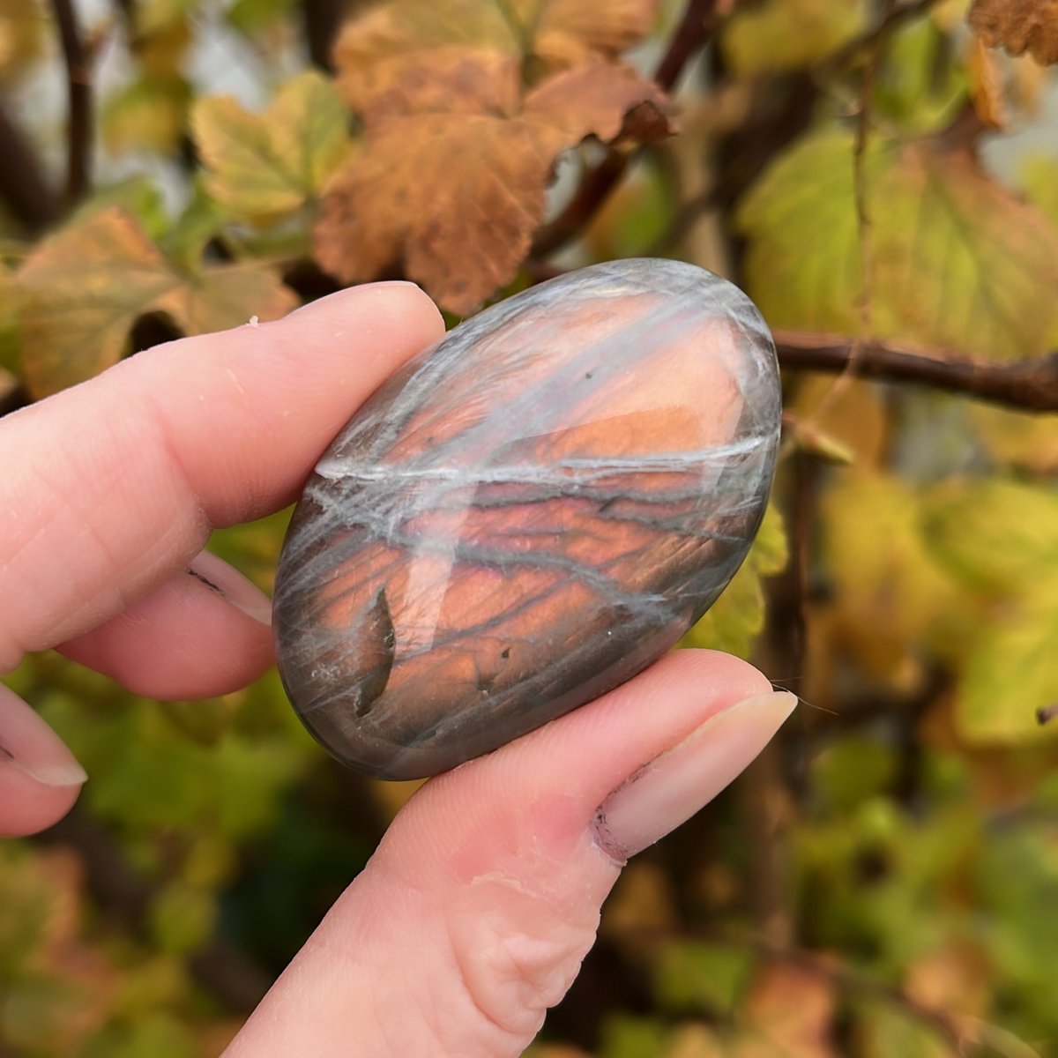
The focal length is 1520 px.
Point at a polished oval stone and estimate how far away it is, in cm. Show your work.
Location: (525, 514)
Endpoints: (309, 726), (749, 302)
Size in pixels = √((749 − 309)² + (726 − 302)²) = 611 px
Real size ≈ 5.2 cm
Distance from the camera = focal length × real size / size in pixels = 1520 × 5.2 / 611 = 12.9 cm
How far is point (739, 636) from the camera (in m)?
0.142
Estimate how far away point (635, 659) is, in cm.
13.3
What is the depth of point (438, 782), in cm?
13.7
